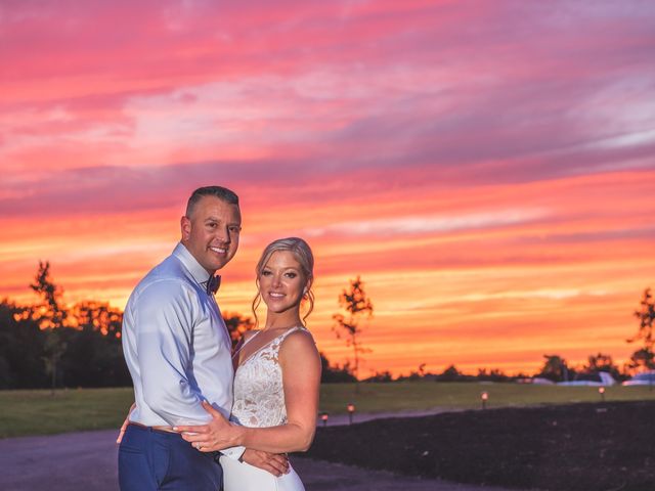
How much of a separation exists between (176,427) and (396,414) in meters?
27.1

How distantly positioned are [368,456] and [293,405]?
1287 cm

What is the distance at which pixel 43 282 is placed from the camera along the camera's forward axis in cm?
5859

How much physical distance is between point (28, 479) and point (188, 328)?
12325 mm

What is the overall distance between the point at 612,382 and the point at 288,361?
59.4 meters

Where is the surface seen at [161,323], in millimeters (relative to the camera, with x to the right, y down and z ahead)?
(-773, 364, 4977)

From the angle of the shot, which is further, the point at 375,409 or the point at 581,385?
the point at 581,385

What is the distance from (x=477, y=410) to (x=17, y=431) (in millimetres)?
11785

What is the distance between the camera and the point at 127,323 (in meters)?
5.22

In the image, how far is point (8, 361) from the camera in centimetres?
5903

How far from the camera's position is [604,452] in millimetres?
16672

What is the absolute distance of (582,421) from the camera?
21.7m

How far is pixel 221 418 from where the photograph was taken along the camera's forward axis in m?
5.02

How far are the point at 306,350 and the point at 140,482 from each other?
104cm

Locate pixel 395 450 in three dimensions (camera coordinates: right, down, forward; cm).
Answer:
(116, 350, 1827)

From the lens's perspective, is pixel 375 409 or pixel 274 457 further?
pixel 375 409

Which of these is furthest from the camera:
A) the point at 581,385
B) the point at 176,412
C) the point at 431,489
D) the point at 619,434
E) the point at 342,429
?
the point at 581,385

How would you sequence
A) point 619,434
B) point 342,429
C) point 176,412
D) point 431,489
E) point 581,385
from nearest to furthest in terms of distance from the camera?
point 176,412 < point 431,489 < point 619,434 < point 342,429 < point 581,385

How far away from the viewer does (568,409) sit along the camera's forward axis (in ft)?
84.6

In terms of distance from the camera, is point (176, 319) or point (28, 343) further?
point (28, 343)

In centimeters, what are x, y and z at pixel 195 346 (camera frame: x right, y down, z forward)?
(-64, 49, 519)

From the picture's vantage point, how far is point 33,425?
29.3m

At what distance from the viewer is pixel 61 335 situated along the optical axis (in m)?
58.5
